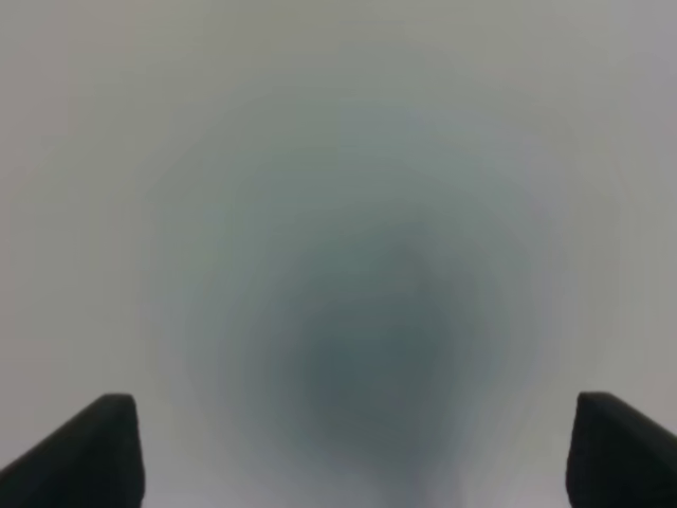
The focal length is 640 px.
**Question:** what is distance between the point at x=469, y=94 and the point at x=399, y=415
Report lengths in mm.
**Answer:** 196mm

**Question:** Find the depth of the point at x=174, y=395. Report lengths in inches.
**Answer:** 14.8in

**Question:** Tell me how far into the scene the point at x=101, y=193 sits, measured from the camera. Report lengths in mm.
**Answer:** 402mm

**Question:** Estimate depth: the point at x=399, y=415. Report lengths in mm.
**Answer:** 365mm

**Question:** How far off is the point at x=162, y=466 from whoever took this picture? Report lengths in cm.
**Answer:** 37.0cm

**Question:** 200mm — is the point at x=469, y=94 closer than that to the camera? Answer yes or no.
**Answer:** no

